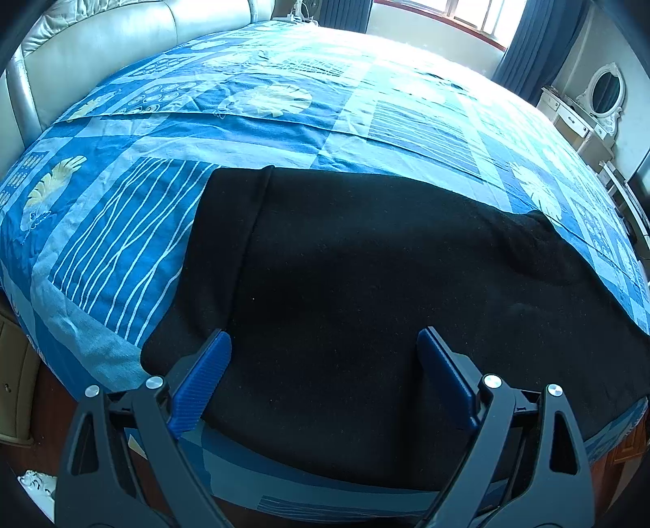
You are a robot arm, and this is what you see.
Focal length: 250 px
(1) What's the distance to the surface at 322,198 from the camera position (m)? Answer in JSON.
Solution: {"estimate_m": 0.146}
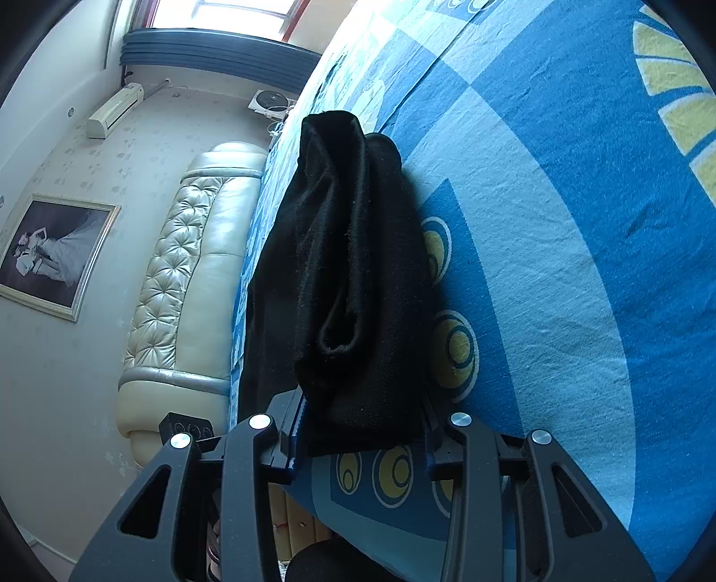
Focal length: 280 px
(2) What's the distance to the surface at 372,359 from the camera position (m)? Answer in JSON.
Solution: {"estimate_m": 0.088}
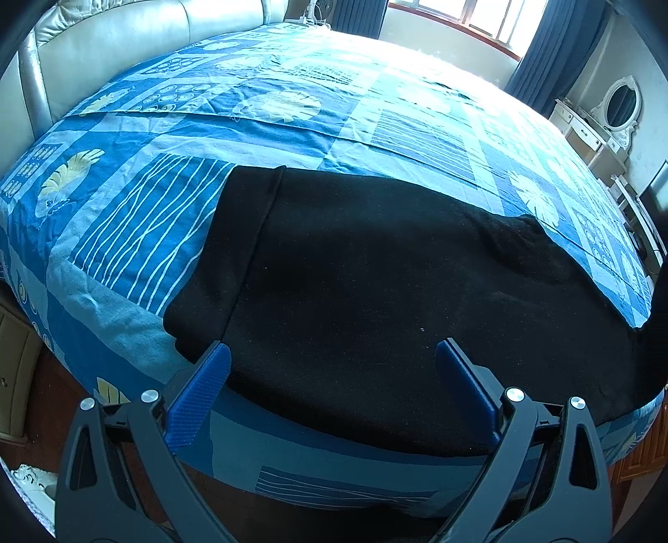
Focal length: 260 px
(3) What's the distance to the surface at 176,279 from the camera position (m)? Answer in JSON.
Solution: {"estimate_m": 0.155}
